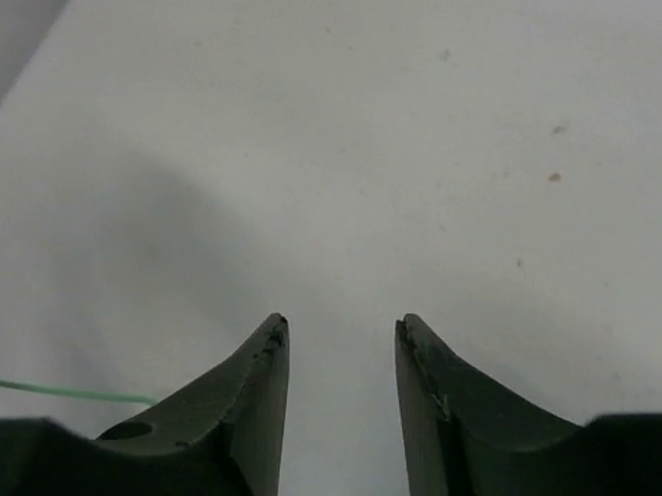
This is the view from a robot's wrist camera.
Query: In this image, which is closer: pixel (20, 408) or pixel (444, 402)? Reply in plain English.
Result: pixel (444, 402)
Query: In this image, which is closer: pixel (475, 290) or pixel (422, 48)? Reply in plain English.
Result: pixel (475, 290)
Query: Compute the norm of the vector from pixel (444, 402) to pixel (291, 475). Reply in plain English.
Result: That's roughly 22.3 centimeters.
Query: Please tell me the depth of pixel (331, 415) as seen from the camera. Reply in plain English.
Result: It's roughly 28.5 centimeters from the lens.
Query: What's the spatial distance between pixel (422, 48) and pixel (331, 415)? Reply in plain English.
Result: The distance is about 22.0 centimeters.
Query: Checking: how far is pixel (475, 290) from pixel (20, 408)? Reply in plain English.
Result: Around 34.1 centimeters.
Query: Give the depth of pixel (540, 205) relative to the camera. Reply in plain English.
Result: Its depth is about 26.6 centimeters.
